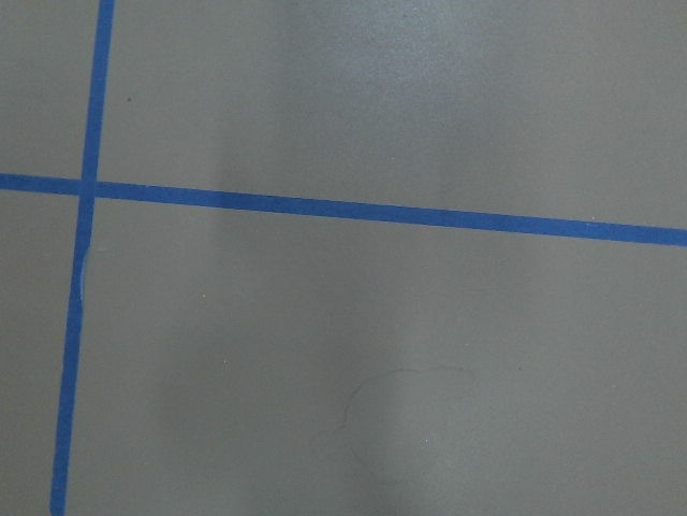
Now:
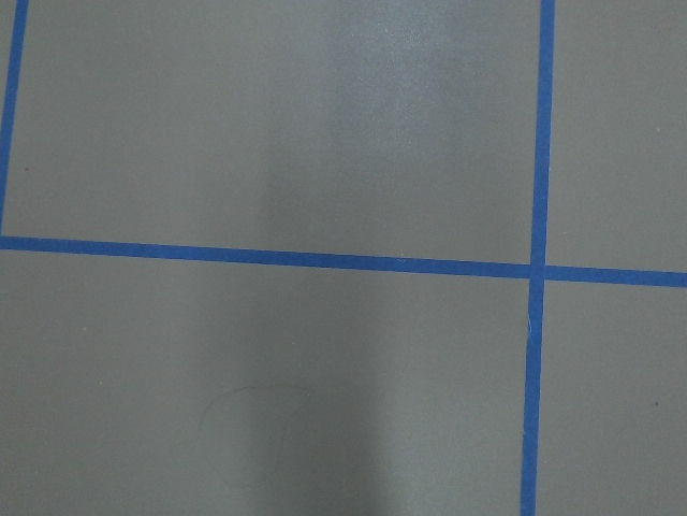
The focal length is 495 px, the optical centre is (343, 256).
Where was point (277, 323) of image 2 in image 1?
[438, 295]
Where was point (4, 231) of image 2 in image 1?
[100, 175]
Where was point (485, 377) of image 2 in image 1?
[685, 365]
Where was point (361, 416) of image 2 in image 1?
[537, 407]
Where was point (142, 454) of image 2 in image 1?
[273, 445]
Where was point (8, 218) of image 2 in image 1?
[105, 159]
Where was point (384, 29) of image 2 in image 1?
out of view
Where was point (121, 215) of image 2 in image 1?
[248, 160]
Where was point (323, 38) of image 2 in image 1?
out of view
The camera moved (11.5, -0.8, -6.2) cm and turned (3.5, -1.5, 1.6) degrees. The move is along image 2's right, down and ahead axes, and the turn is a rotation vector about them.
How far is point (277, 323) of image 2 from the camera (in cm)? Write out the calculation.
Same point in image 1: (438, 295)
Lens distortion: small
Without the rotation = (438, 295) rotated by (-3.5, 1.5, -1.6) degrees = (454, 323)
Disparity in x = 454 - 277 = 177 px
Pixels from centre = 454 - 343 = 111 px
Depth = (focal length × move right - pixels from centre × move ahead) / disparity = (495 × 11.5 - 111 × (-6.2)) / 177 = (5692.5 - (-688.2)) / 177 = 6380.7 / 177 = 36.0 cm
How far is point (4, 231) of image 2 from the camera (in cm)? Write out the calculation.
Same point in image 1: (100, 175)
Lens distortion: small
Without the rotation = (100, 175) rotated by (-3.5, 1.5, -1.6) degrees = (116, 213)
Disparity in x = 116 - 4 = 112 px
Pixels from centre = 116 - 343 = -227 px
Depth = (focal length × move right - pixels from centre × move ahead) / disparity = (495 × 11.5 - (-227) × (-6.2)) / 112 = (5692.5 - 1407.4) / 112 = 4285.1 / 112 = 38.3 cm
